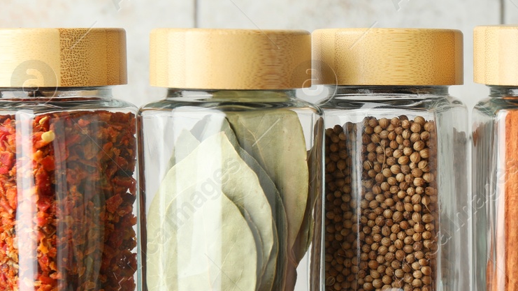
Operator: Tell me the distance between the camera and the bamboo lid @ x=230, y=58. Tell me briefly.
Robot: Roughly 364mm from the viewpoint.
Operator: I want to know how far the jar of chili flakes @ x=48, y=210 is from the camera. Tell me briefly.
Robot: I'd say 375mm.
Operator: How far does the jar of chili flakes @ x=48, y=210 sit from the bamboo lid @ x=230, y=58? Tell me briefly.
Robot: Roughly 68mm in a straight line.
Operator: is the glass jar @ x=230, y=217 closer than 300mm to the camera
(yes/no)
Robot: no
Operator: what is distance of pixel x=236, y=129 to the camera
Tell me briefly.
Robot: Pixel x=236, y=129 sits about 369mm away.
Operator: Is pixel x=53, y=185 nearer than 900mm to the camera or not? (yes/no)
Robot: yes
